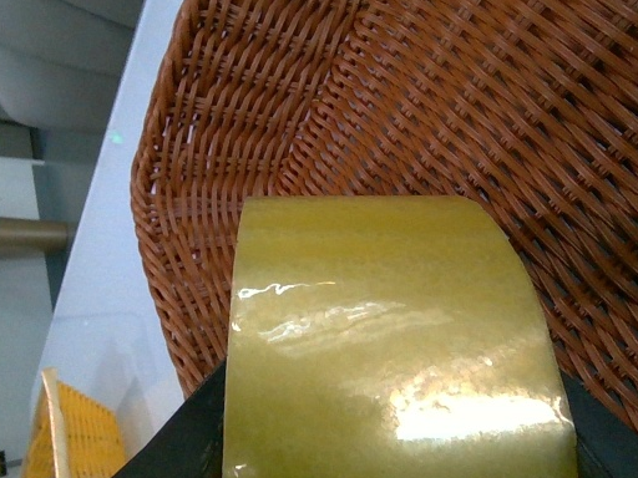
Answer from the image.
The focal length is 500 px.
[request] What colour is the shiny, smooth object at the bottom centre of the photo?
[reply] It is a yellowish olive colour.
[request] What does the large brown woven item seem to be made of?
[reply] Wicker or woven rattan-like strands
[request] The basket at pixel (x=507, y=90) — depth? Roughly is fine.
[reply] It's 147 mm away.
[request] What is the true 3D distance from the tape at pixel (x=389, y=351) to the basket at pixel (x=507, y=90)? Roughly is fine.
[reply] Close to 108 mm.
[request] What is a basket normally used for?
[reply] Holding or carrying things
